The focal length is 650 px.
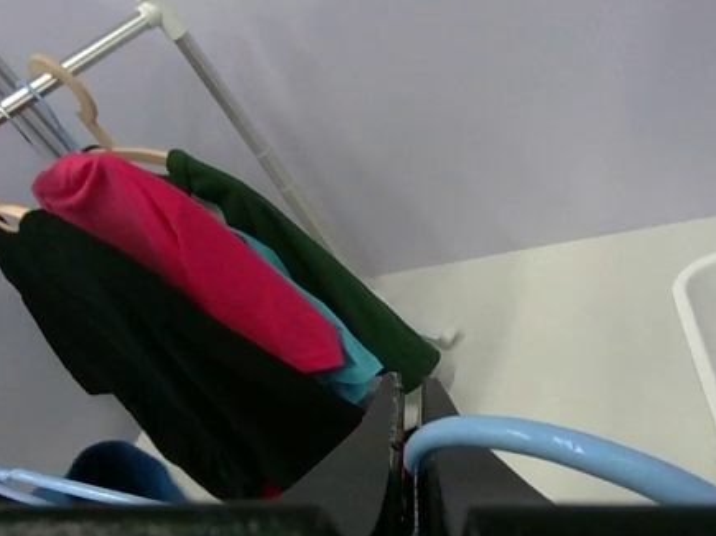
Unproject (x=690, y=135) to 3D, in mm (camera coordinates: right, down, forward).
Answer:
(391, -157, 732)

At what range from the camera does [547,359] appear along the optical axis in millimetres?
756

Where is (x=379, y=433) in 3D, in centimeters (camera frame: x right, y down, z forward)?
(0.4, 2.7, 10.4)

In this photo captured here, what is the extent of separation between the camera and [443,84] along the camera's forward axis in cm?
80.0

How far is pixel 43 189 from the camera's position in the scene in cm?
74.9

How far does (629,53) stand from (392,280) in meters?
0.497

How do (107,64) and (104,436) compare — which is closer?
(107,64)

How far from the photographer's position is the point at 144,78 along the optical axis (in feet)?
3.112

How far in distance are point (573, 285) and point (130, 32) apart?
59.6cm

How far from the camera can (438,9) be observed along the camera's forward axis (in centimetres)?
73.8

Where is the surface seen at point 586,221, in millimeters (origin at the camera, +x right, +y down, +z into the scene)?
(314, -65, 865)

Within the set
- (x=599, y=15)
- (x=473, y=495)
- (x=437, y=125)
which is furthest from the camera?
(x=437, y=125)

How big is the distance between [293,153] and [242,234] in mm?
328

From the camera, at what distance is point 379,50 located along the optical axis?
2.619 feet

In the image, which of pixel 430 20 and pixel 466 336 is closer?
pixel 430 20

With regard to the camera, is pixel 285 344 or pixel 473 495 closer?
pixel 473 495

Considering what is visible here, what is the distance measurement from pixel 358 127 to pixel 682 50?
410 millimetres

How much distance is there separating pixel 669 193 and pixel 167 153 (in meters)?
0.599

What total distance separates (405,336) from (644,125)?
1.237 ft

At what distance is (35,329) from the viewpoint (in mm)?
1006

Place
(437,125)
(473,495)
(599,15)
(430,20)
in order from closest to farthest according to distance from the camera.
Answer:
(473,495), (599,15), (430,20), (437,125)

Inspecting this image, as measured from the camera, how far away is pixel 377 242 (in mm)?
1028

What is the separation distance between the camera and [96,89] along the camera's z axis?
0.994 m
